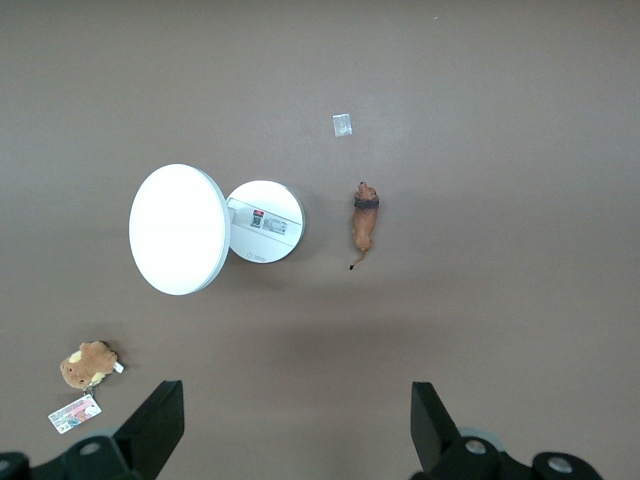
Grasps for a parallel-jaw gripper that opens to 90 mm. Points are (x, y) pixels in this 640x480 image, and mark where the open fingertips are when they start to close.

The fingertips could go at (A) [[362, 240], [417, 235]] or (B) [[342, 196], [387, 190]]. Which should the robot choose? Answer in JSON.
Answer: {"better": "B", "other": "finger_hits_object"}

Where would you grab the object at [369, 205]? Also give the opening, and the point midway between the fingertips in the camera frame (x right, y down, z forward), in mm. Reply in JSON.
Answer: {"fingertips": [[346, 217], [383, 218]], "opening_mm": 49, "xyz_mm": [57, -36, 528]}

